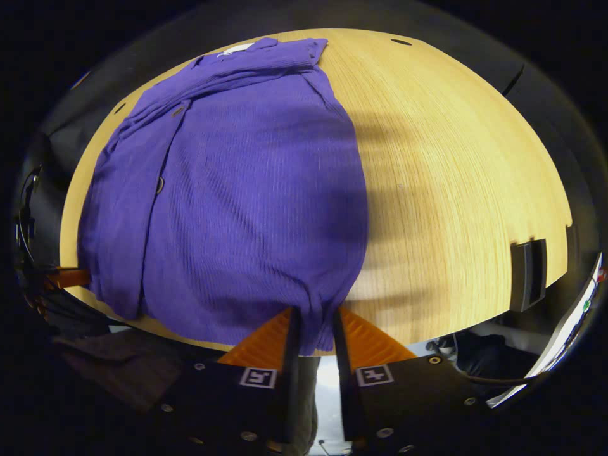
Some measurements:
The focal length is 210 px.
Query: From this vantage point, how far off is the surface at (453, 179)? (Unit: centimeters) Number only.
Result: 13.5
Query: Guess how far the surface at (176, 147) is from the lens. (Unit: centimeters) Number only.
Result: 16.1
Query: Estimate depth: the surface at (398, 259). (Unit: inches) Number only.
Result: 5.0
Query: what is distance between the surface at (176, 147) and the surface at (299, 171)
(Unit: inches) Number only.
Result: 5.3
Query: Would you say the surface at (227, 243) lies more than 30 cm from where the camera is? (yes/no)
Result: no
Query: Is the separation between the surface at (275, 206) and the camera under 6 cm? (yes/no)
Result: no
